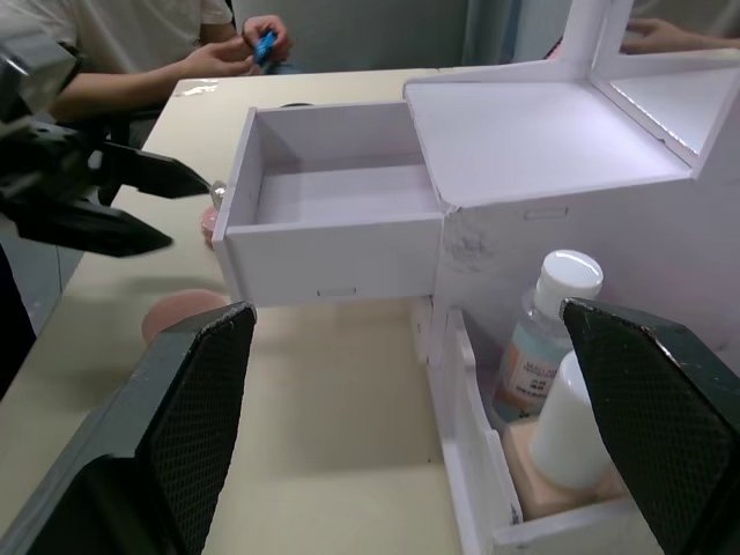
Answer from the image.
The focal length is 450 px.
[INFO] far object the spot at column 7, row 222 vs the spot at column 367, row 110: spot at column 367, row 110
[INFO] deeper of the spot at column 624, row 352 and the spot at column 357, row 253: spot at column 357, row 253
[INFO] depth difference (the spot at column 309, row 349 farther than the spot at column 516, row 279) (mm): 71
[INFO] real distance the spot at column 367, row 110 to the spot at column 571, row 461 (mm): 250
[INFO] the spot at column 571, row 461 depth (from camera) (mm): 140
